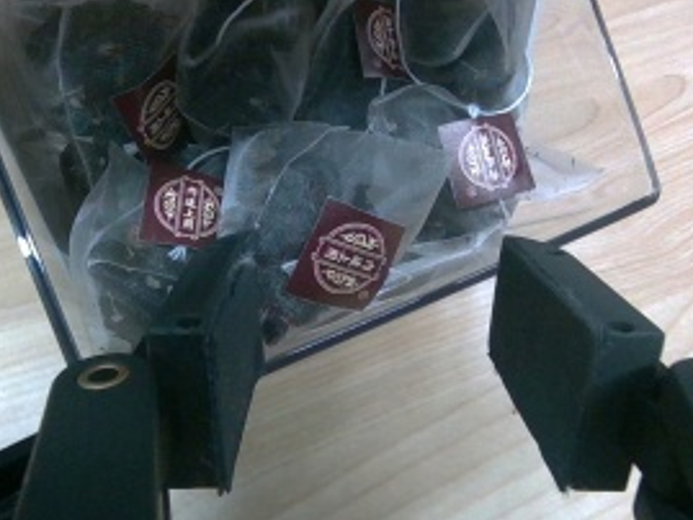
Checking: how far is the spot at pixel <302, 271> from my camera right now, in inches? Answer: approx. 4.0 in
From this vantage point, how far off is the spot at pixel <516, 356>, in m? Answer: approx. 0.100 m
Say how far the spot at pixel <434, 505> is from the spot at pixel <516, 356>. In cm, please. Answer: approx. 8.0 cm
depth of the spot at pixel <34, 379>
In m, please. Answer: approx. 0.171 m
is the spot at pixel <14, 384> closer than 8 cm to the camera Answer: no
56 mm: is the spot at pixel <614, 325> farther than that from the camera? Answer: yes
